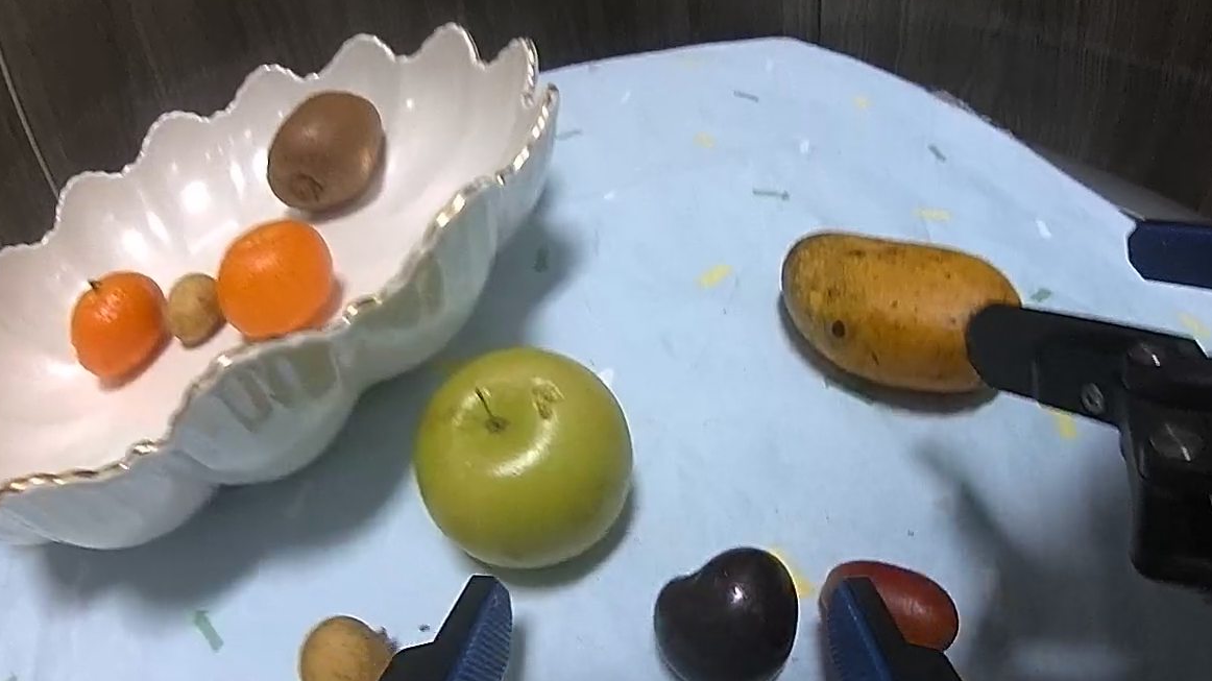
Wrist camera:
Operator: If an ultrasonic sensor beside the lens pinged both, which echo would return last: the small tan fruit at (192,305) or the smooth green apple?
Robot: the small tan fruit
Operator: Dragging both straight at the camera, does the small tan fruit at (192,305) reach it after the smooth green apple?
Robot: yes
Operator: Reading this image like a line of Arabic text, which would you reach first, the smooth green apple or the small tan fruit at (192,305)?
Robot: the smooth green apple
Operator: With a gradient filter shading the lower part of the frame, which of the small tan fruit at (192,305) or the smooth green apple receives heavier shading?
Robot: the smooth green apple
